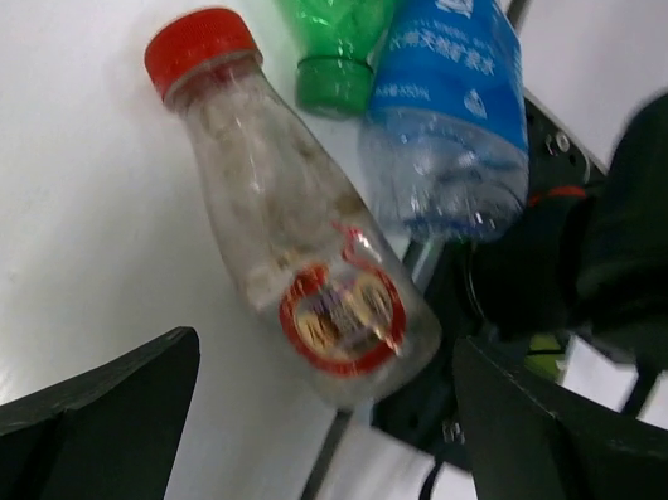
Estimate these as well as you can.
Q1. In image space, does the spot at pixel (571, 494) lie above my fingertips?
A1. No.

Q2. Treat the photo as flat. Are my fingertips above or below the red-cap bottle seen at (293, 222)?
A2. Below.

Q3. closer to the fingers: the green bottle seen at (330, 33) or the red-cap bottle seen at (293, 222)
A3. The red-cap bottle.

